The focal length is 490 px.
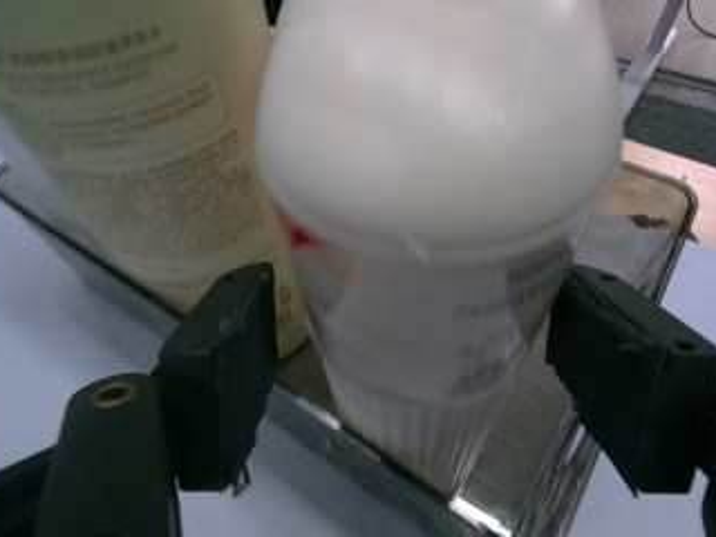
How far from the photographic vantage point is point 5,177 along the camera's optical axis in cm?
21.9

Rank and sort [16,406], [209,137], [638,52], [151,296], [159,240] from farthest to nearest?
[638,52]
[16,406]
[151,296]
[159,240]
[209,137]

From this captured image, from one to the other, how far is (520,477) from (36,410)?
223 mm

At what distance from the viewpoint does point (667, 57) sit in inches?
55.14

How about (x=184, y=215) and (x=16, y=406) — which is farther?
(x=16, y=406)

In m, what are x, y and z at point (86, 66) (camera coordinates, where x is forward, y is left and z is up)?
(0.104, 0.058, 0.043)

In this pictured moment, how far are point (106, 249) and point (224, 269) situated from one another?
0.04 m

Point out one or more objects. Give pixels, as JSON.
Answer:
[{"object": "white pump bottle", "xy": [435, 224]}, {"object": "clear rectangular tray", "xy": [638, 224]}]

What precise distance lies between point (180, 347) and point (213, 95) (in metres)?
0.08

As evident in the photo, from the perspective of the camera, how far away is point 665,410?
0.226 ft

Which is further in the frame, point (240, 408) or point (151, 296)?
point (151, 296)

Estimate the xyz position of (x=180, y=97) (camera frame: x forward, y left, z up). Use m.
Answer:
(0.118, 0.043, 0.041)

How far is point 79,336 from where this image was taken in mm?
256

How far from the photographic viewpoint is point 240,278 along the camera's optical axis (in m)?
0.09

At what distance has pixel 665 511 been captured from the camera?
19.0 centimetres

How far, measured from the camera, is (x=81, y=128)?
116mm

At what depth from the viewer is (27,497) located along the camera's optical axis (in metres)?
0.07

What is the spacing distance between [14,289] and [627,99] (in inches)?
56.37
